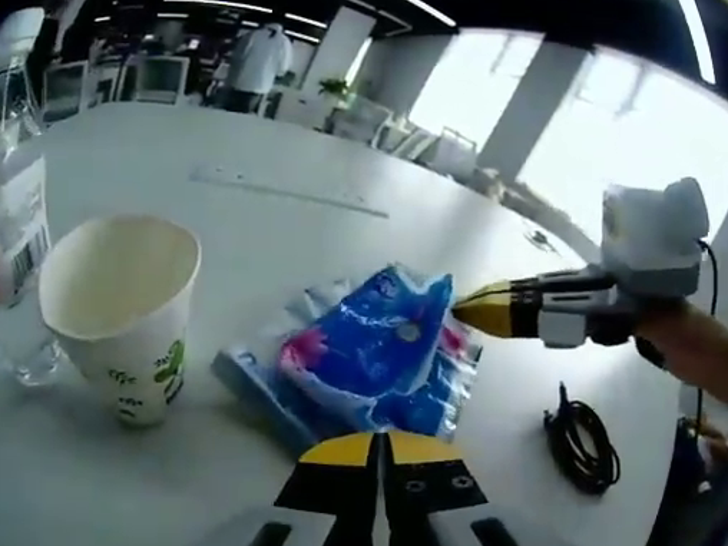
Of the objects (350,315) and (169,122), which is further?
(169,122)

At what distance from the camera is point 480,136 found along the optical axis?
9.737 feet

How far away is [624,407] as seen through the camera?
0.313 metres

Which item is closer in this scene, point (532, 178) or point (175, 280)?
point (175, 280)

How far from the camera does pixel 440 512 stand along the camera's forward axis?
0.181 ft

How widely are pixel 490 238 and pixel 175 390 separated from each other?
67.8 centimetres

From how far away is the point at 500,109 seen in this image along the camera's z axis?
2.731 meters

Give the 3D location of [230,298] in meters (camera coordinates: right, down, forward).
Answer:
(-0.097, 0.017, 0.204)

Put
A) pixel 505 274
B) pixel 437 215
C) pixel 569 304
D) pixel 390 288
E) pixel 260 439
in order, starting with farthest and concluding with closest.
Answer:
pixel 437 215 > pixel 505 274 > pixel 390 288 > pixel 569 304 > pixel 260 439

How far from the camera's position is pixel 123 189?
0.255m

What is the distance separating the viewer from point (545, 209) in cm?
216.8

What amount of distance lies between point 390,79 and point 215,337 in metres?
5.610

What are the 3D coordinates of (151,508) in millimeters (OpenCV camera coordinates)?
(-96, 99, 77)

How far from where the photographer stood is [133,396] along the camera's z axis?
87mm

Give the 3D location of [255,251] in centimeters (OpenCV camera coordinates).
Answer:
(-9.7, -2.1, 26.2)

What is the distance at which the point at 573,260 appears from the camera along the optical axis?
117.2 centimetres

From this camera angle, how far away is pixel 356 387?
0.142m

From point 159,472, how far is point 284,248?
22.1cm

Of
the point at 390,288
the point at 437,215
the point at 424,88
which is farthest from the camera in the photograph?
the point at 424,88

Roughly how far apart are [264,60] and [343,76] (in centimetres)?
335.5

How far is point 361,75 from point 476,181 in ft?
13.793

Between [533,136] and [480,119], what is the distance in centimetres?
84.0

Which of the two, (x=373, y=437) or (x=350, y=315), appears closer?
(x=373, y=437)
